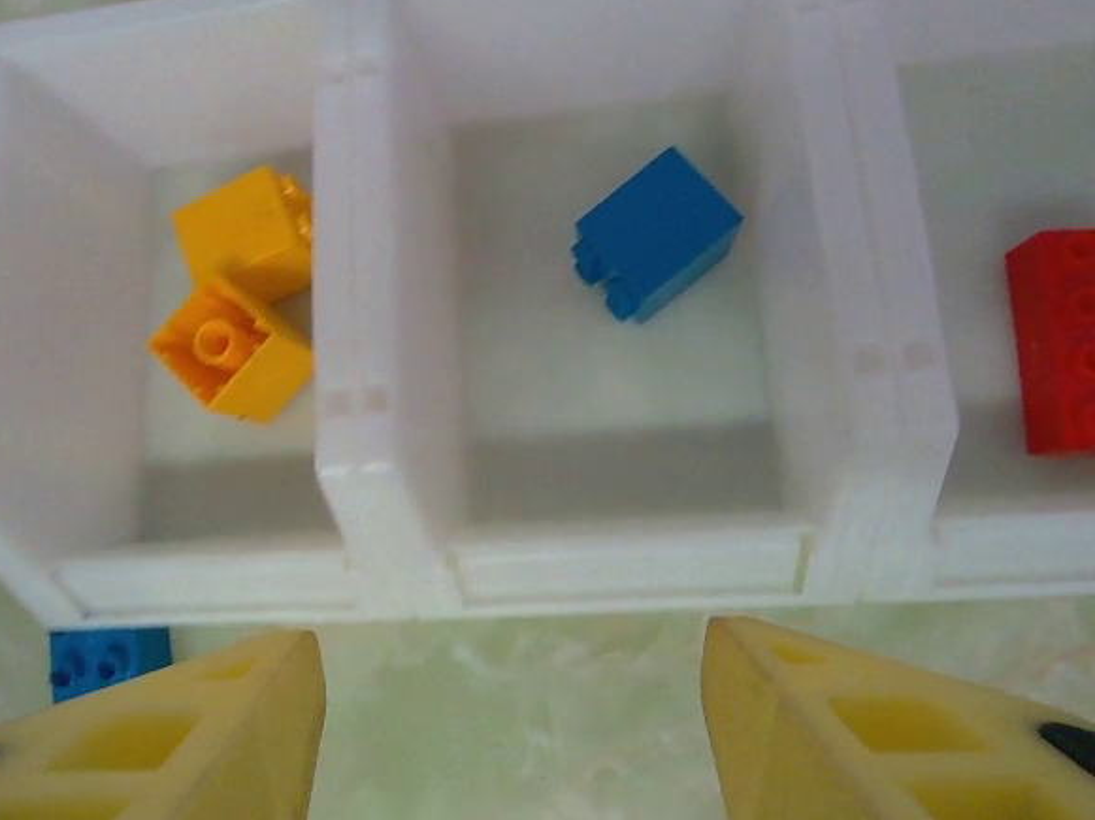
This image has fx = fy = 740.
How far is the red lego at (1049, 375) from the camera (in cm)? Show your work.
True size: about 6.4 cm
Edges: (1049, 230), (1049, 455)
Apparent size = 455 - 230 = 225 px
Distance from the camera = focal length * true size / apparent size = 740 * 6.4 / 225 = 21.0 cm
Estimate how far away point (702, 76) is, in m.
0.243
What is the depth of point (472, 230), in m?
0.260
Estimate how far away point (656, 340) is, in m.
0.243
